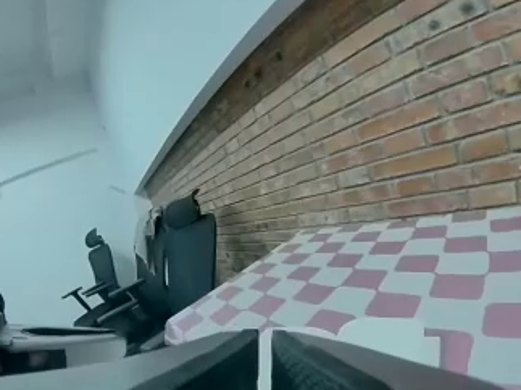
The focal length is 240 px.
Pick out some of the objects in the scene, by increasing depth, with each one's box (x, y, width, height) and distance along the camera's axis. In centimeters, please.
1. black office chair: [158, 192, 58, 122]; 124.3 cm
2. black office chair: [63, 229, 56, 98]; 216.6 cm

